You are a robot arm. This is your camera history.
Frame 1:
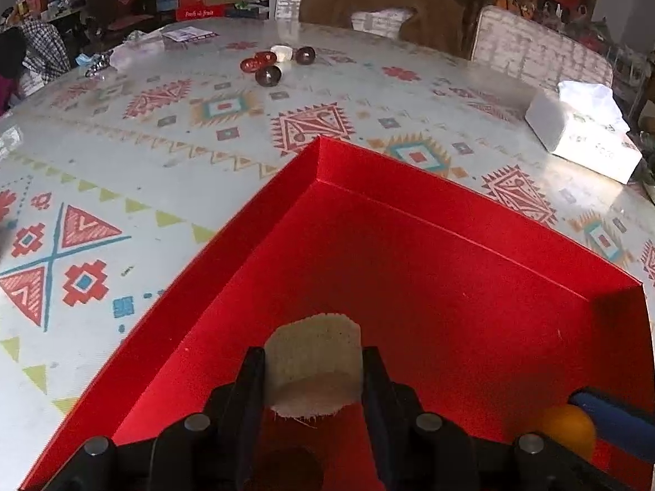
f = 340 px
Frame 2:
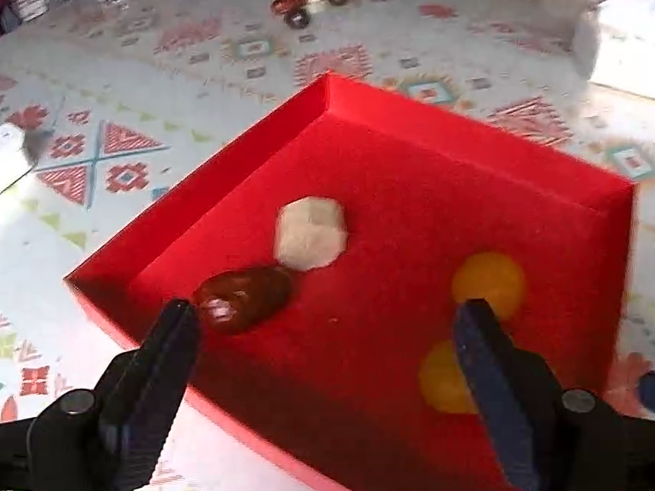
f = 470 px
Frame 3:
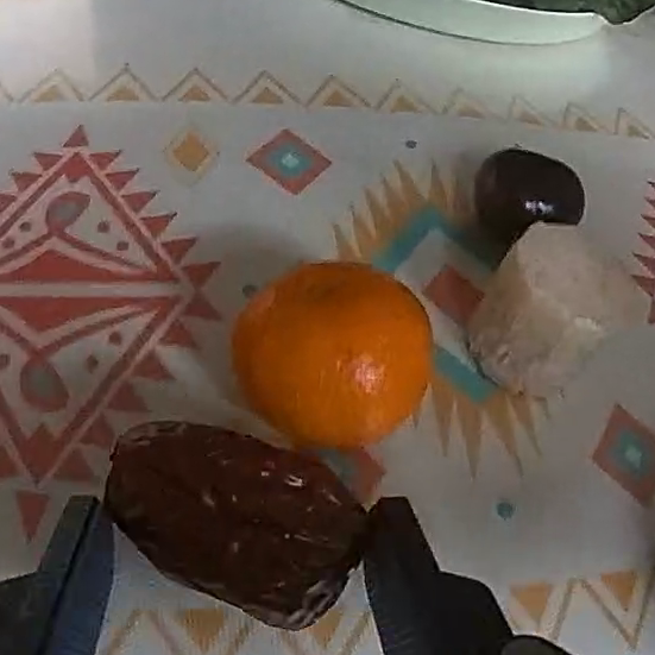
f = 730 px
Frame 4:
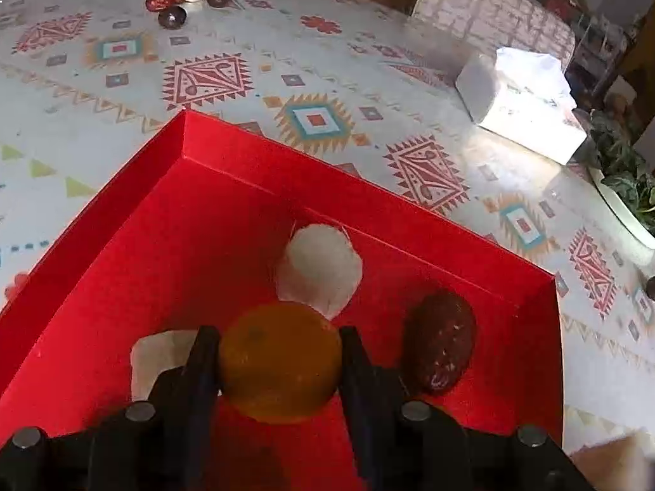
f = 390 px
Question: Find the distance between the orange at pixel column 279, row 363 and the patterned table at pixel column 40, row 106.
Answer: 247 mm.

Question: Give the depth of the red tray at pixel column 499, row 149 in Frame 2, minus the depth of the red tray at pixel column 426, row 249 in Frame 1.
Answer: 106 mm.

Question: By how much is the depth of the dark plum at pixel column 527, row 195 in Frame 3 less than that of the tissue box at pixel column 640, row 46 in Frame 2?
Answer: 216 mm.

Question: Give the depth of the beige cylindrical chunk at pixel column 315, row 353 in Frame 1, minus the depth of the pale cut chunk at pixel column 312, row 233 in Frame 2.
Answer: -131 mm.

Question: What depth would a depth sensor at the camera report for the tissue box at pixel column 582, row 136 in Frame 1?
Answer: 263 mm.

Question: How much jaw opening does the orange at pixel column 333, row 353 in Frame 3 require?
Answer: 35 mm.

